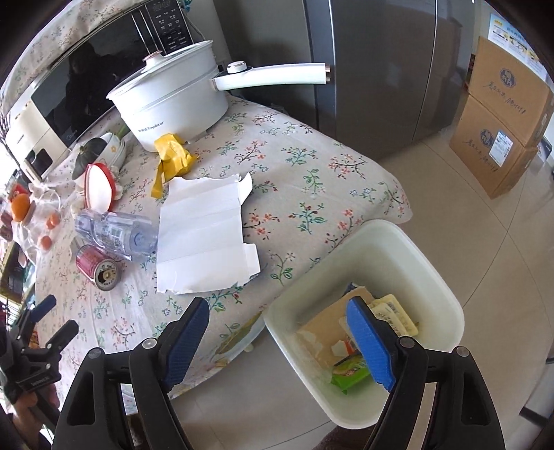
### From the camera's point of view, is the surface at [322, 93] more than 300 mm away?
Yes.

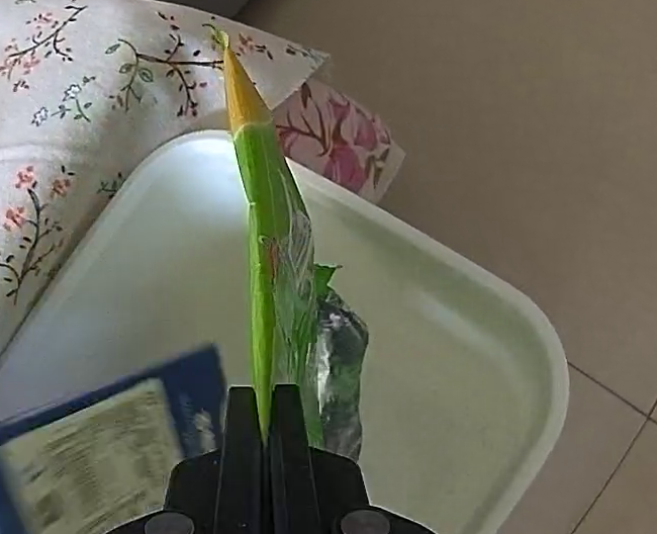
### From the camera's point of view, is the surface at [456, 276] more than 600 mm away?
No.

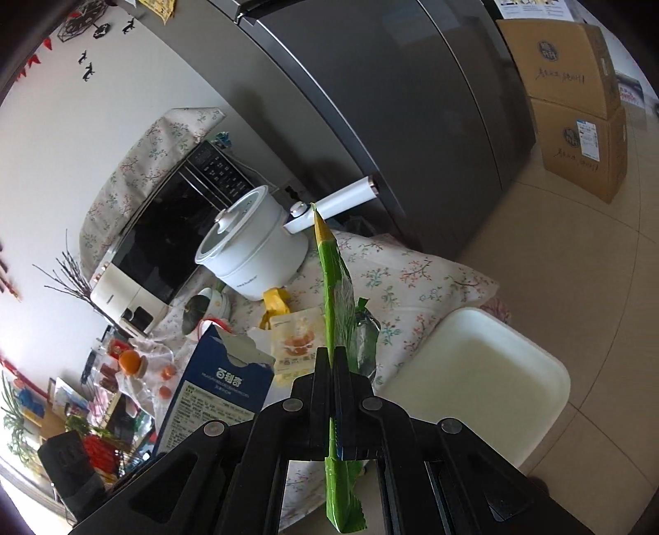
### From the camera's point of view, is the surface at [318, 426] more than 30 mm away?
Yes.

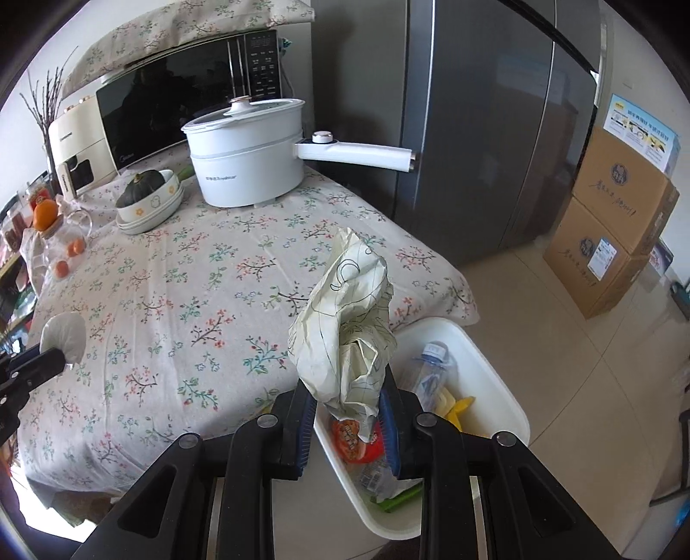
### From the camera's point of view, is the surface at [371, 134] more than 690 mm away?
No.

